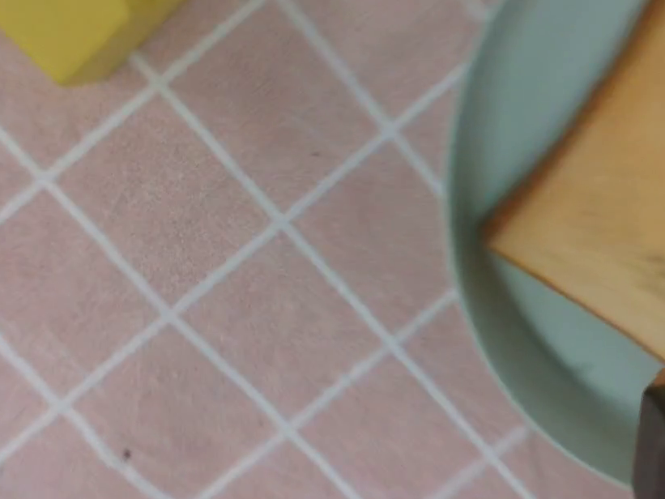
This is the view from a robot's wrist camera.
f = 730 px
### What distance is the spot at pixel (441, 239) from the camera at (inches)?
8.7

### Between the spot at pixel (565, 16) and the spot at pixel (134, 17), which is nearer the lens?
spot at pixel (134, 17)

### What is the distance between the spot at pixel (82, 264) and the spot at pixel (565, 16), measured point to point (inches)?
6.2

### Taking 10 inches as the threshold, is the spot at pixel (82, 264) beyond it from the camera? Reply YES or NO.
NO

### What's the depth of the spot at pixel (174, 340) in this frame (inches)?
8.7

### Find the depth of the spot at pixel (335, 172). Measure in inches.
8.5

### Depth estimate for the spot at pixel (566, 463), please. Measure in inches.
9.2

